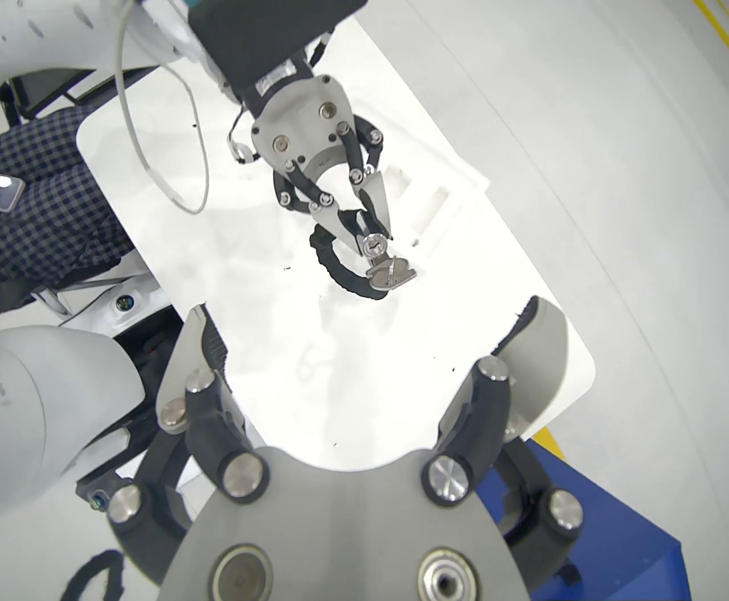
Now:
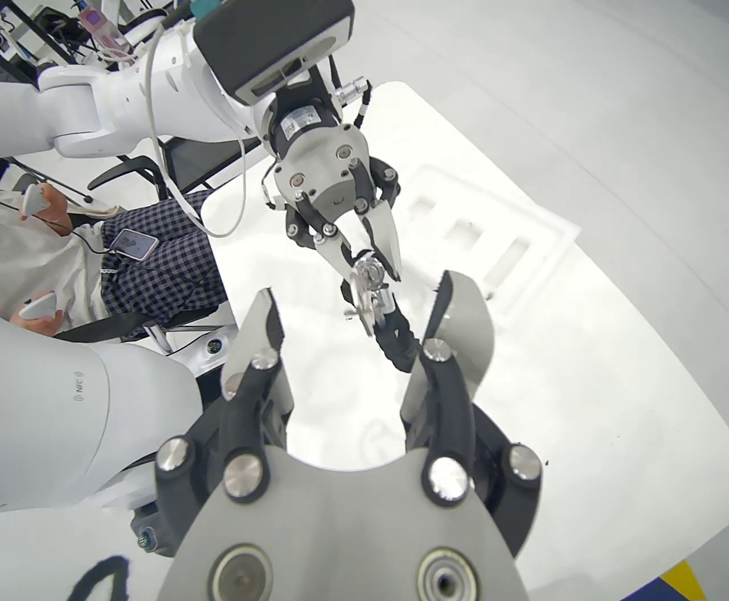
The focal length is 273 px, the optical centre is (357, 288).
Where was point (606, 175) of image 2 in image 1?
[510, 113]
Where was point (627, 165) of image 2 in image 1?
[528, 104]
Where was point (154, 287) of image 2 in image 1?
[33, 245]
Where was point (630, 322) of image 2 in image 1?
[518, 260]
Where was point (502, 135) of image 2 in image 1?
[422, 56]
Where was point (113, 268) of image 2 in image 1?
out of view
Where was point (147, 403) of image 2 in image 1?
[82, 385]
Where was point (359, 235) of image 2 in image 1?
hidden
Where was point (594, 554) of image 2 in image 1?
hidden
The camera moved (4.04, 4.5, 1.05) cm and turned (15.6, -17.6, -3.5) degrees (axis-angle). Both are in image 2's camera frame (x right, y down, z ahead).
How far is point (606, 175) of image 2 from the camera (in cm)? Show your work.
Same point in image 1: (510, 113)
Lens distortion: too large to triangulate
Estimated depth ≈ 108.2 cm
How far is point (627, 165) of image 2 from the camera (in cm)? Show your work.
Same point in image 1: (528, 104)
Lens distortion: too large to triangulate
Estimated depth ≈ 107.3 cm
